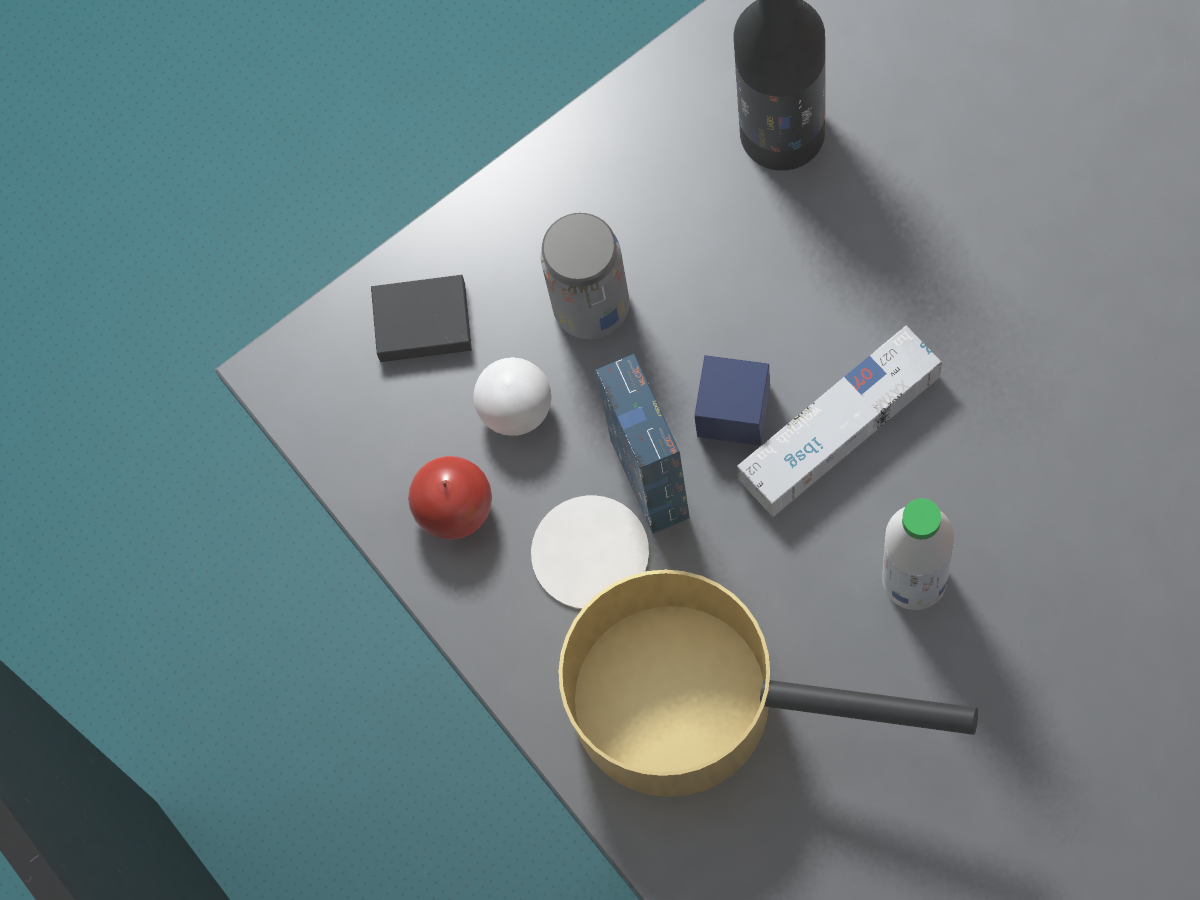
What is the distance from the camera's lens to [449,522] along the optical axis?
7.757 feet

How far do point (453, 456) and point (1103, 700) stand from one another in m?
0.58

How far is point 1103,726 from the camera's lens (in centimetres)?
232.1

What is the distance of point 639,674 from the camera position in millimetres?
2361

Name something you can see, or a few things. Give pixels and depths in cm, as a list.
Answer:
- coaster (587, 548): 239.9 cm
- bottle (917, 555): 223.7 cm

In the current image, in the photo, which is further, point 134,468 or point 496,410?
point 134,468

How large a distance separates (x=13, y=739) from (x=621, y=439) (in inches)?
21.36

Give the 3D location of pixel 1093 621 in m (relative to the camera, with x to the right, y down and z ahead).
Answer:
(0.411, 0.143, 2.350)

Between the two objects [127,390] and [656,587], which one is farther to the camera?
[127,390]

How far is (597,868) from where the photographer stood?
3262mm

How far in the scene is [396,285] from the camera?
2470mm

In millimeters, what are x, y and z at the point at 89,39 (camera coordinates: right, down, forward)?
(-661, -532, 3658)

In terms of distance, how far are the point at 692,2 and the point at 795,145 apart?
3.921 feet

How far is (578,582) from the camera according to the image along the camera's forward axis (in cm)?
239.0

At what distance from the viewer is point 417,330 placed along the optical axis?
2.46m

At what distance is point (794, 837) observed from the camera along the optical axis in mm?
2311

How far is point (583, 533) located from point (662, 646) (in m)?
0.12

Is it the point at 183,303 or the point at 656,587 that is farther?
the point at 183,303
